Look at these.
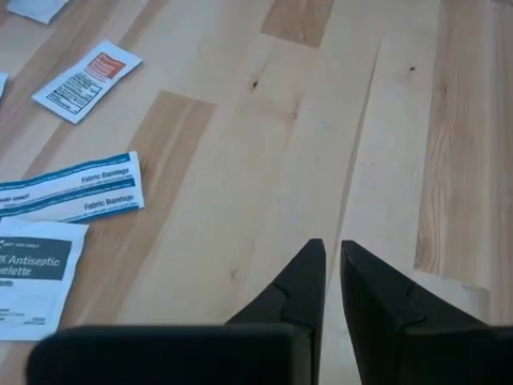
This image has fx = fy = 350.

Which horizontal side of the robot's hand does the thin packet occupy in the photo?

left

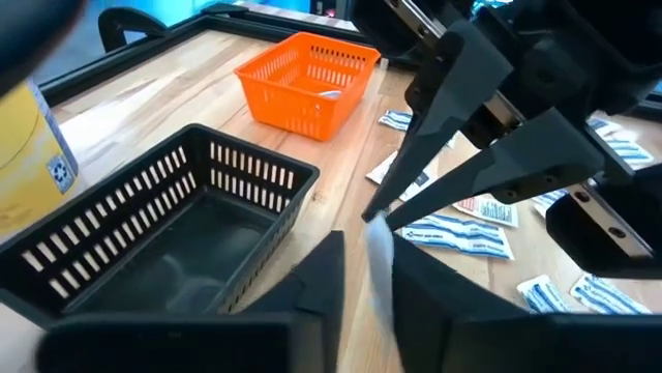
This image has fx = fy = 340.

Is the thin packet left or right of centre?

right

